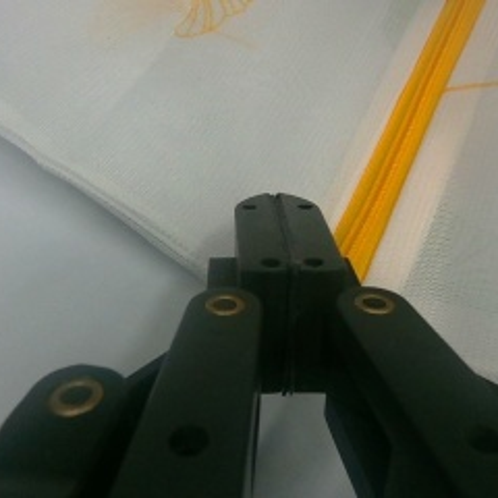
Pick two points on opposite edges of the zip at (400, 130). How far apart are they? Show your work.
Actual size ≈ 1.1 cm
Edges: (386, 124), (422, 140)
Size in pixels = √((422 - 386)² + (140 - 124)²) = 39 px
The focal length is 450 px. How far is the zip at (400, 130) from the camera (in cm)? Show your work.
Depth = focal length × actual size / size in pixels = 450 × 1.1 / 39 = 12.7 cm
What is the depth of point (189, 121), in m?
0.12
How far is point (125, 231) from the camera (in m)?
0.11
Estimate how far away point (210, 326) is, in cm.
6.5
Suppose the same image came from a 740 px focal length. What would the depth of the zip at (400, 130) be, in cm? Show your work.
Depth = focal length × actual size / size in pixels = 740 × 1.1 / 39 = 20.9 cm
